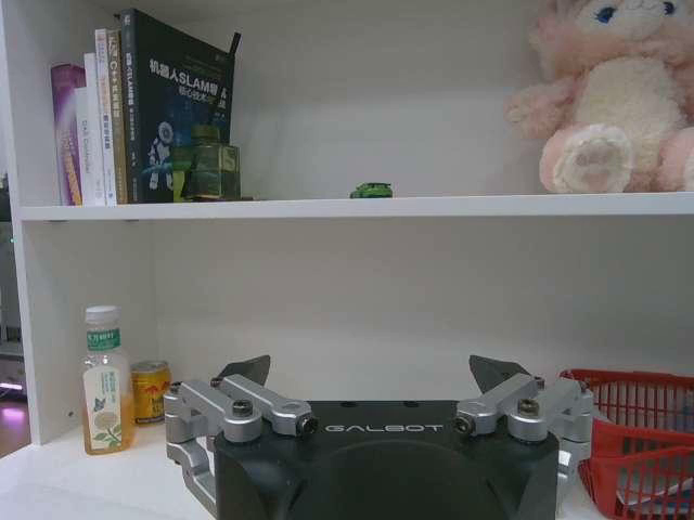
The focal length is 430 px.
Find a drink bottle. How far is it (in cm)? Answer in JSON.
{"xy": [105, 379], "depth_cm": 57.6}
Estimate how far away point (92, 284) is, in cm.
68.6
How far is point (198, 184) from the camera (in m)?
0.62
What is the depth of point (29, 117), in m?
0.59
